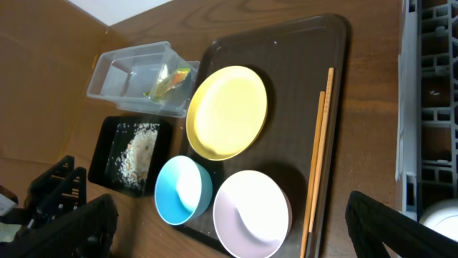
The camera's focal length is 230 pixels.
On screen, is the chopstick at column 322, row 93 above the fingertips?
Yep.
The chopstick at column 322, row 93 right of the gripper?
Yep.
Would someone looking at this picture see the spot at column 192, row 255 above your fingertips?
Nope.
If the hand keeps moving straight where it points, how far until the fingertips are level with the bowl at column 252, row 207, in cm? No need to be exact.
21 centimeters.
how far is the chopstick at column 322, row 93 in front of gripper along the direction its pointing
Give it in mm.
266 millimeters.
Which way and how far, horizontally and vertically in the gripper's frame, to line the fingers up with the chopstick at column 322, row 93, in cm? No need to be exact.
14 centimeters right, then 3 centimeters down.
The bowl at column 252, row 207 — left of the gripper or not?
Nope.
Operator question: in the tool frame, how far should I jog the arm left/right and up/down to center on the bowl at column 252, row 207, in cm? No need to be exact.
4 centimeters right, then 19 centimeters down.
